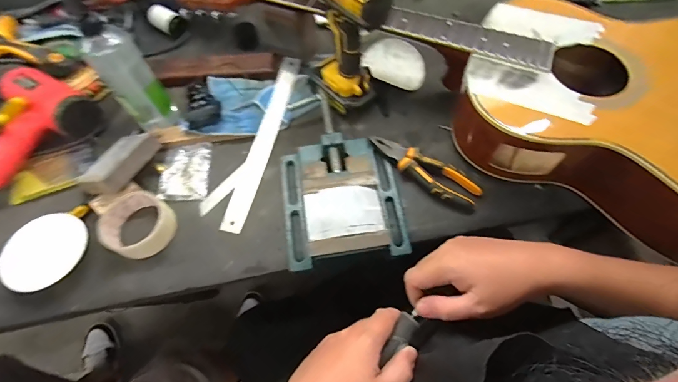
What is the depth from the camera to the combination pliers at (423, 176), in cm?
51.6
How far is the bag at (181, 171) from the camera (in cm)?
53.9
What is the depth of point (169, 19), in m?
0.664
